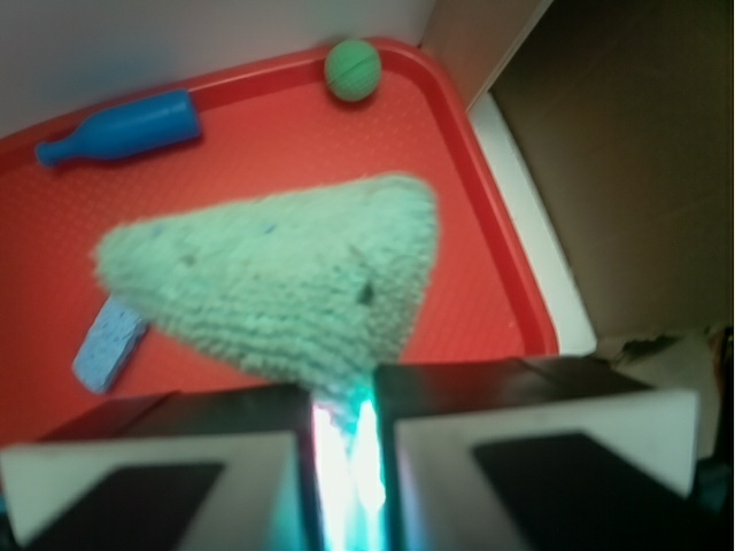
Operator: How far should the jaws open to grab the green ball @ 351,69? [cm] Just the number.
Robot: 4.3
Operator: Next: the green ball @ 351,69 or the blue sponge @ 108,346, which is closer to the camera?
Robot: blue sponge
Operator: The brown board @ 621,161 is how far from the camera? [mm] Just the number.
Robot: 238
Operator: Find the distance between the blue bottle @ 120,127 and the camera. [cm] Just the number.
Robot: 25.3
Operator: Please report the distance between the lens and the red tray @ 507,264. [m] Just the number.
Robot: 0.293
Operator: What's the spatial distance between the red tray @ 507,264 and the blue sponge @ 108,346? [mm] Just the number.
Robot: 289
